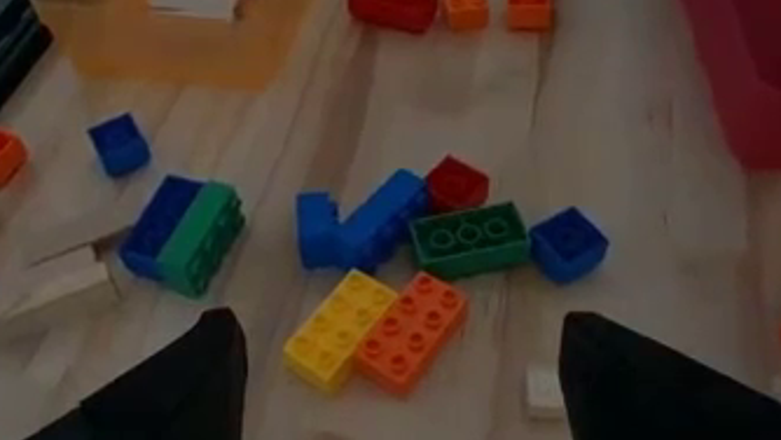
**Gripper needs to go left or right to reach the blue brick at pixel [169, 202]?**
left

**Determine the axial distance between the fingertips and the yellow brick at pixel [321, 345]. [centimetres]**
25.5 centimetres

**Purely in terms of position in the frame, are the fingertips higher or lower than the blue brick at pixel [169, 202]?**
lower

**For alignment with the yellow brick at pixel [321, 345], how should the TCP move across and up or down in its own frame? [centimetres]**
2.3 centimetres to the left and 14.1 centimetres down

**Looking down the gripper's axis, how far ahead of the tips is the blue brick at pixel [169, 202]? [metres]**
0.342 metres

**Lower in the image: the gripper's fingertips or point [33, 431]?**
point [33, 431]

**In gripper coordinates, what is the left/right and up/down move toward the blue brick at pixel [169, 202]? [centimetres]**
11.8 centimetres to the left and 9.1 centimetres down

